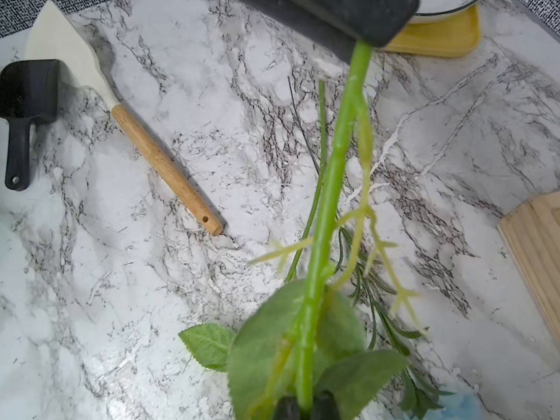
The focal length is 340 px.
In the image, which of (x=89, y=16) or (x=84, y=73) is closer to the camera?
(x=84, y=73)

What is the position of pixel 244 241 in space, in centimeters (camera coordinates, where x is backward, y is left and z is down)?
(-33.8, 3.4, 2.9)

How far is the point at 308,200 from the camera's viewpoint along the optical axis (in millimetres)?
353

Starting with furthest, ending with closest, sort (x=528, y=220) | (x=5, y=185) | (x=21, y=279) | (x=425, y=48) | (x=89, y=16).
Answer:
(x=89, y=16)
(x=425, y=48)
(x=5, y=185)
(x=21, y=279)
(x=528, y=220)

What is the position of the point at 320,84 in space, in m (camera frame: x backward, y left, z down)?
(-0.410, -0.049, -0.139)

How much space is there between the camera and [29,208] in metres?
0.367

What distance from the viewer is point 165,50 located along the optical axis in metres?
0.456

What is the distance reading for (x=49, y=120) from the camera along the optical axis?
15.88 inches

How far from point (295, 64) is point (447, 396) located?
37.1cm

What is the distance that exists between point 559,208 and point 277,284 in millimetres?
255

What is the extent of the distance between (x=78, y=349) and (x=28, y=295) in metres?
0.073

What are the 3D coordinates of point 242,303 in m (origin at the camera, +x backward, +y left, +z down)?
(-0.312, 0.034, 0.080)

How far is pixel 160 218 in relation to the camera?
1.161 feet

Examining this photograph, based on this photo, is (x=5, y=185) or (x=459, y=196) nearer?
(x=459, y=196)

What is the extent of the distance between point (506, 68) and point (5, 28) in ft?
2.255

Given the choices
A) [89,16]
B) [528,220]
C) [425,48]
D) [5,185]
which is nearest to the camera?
[528,220]

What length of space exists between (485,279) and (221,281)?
24.8 cm

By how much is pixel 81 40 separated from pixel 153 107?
107mm

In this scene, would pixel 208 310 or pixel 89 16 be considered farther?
pixel 89 16

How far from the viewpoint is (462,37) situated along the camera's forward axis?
1.392 ft

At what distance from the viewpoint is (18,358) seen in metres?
0.304

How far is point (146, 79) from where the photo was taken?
0.436 meters

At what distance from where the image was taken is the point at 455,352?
11.07 inches
